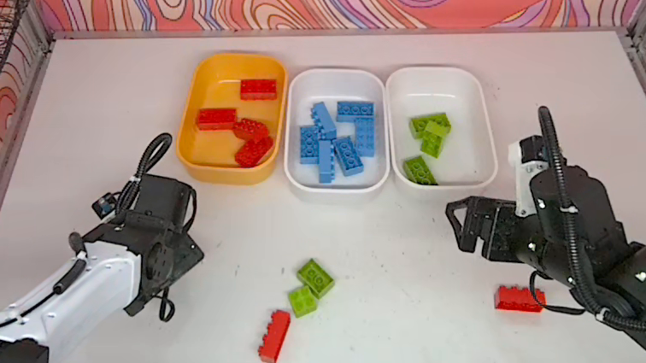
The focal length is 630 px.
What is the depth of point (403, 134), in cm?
108.1
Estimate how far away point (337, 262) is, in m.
0.93
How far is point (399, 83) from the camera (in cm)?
109.6
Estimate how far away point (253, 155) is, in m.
1.04
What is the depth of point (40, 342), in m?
0.46
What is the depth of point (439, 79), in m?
1.09
